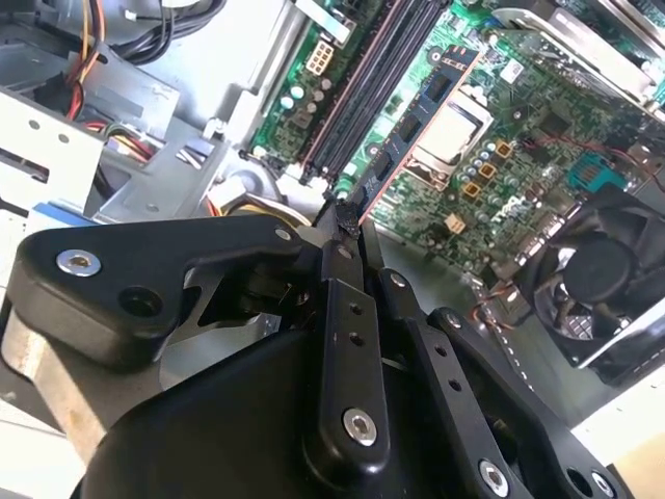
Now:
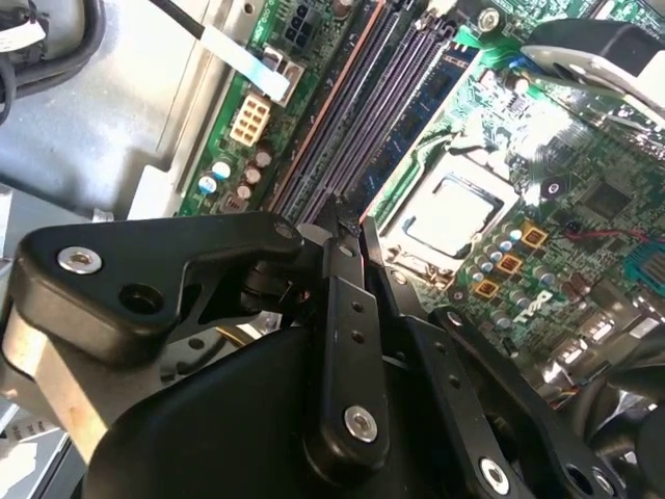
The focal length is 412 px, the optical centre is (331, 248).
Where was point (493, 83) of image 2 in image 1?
[475, 38]
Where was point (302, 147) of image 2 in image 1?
[352, 78]
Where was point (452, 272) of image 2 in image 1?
[447, 177]
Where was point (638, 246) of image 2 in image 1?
[577, 162]
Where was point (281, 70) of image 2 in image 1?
[343, 23]
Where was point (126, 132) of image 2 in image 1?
[229, 69]
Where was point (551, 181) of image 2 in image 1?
[515, 109]
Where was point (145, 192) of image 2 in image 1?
[239, 112]
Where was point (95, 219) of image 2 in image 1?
[208, 126]
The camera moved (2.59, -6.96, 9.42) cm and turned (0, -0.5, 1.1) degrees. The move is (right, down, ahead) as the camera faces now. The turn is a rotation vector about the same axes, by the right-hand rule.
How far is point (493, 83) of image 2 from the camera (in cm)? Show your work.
In image 1: (475, 38)
Lens distortion: small
Corrected for the turn = (475, 38) rotated by (0, 0.5, -1.1) degrees = (475, 35)
Parallax in y = 35 - 83 = -48 px
Pixels from centre = 35 - 248 = -213 px
Depth = (focal length * move down - pixels from centre * move ahead) / parallax = (412 * (-6.96) - (-213) * 9.42) / (-48) = (-2867.52 - (-2006.46)) / (-48) = -861.06 / (-48) = 17.9 cm
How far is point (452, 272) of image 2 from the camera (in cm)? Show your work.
In image 1: (447, 177)
Lens distortion: small
Corrected for the turn = (447, 177) rotated by (0, 0.5, -1.1) degrees = (450, 175)
Parallax in y = 175 - 272 = -97 px
Pixels from centre = 175 - 248 = -73 px
Depth = (focal length * move down - pixels from centre * move ahead) / parallax = (412 * (-6.96) - (-73) * 9.42) / (-97) = (-2867.52 - (-687.66)) / (-97) = -2179.86 / (-97) = 22.5 cm
